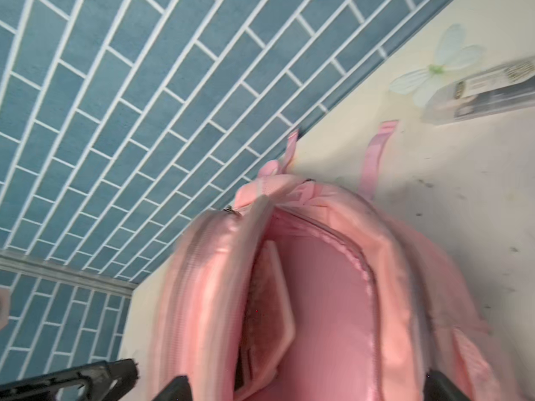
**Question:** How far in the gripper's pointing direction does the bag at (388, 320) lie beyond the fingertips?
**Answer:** 8.4 cm

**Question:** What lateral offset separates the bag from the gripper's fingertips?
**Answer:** Right by 5.9 cm

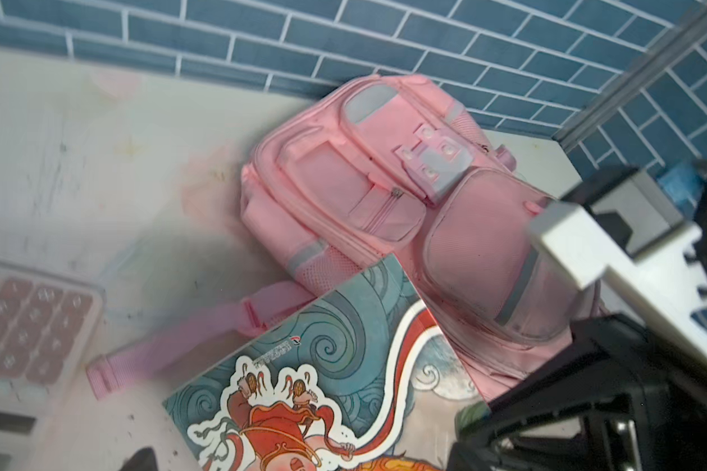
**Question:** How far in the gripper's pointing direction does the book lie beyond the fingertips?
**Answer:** 7.8 cm

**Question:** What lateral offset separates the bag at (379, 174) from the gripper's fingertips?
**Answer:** Right by 9.8 cm

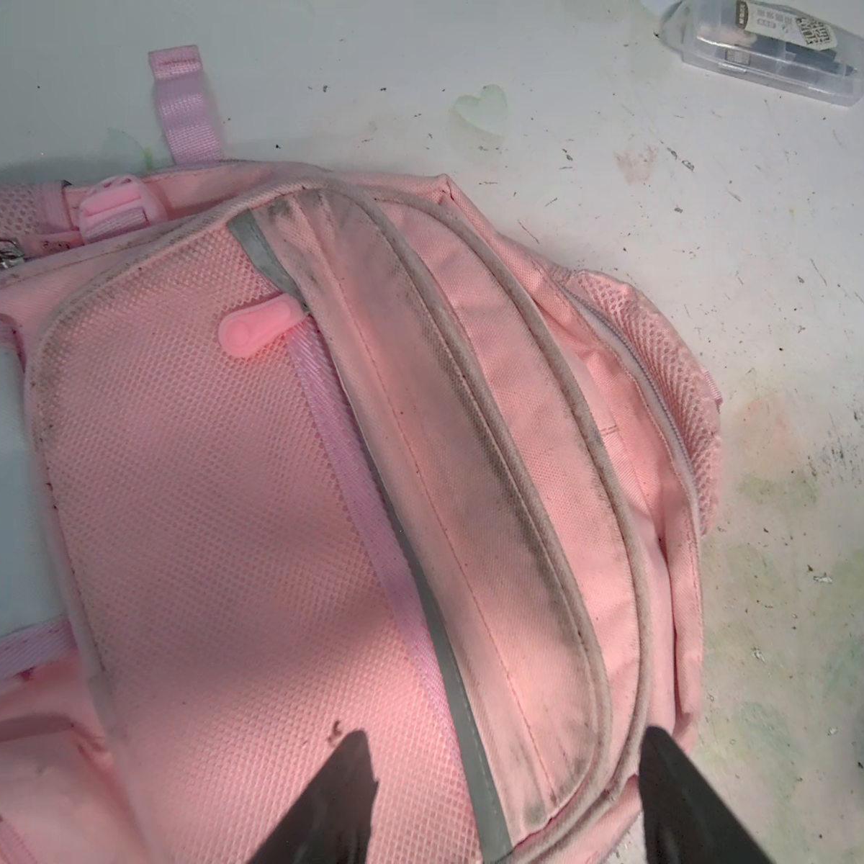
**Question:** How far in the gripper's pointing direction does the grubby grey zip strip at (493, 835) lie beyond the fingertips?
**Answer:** 2.5 cm

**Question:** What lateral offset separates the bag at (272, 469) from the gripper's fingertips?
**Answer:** Left by 7.7 cm

